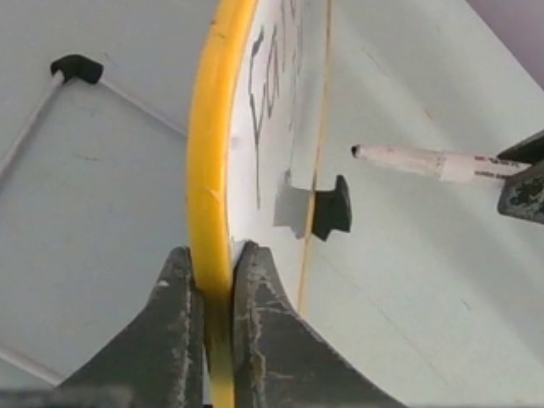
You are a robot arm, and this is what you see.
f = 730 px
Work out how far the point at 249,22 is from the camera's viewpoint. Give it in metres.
About 0.133 m.
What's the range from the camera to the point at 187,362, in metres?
About 0.090 m.
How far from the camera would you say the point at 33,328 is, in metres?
About 0.272 m.
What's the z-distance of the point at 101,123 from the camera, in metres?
About 0.345 m.
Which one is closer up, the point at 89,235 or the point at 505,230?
The point at 89,235.
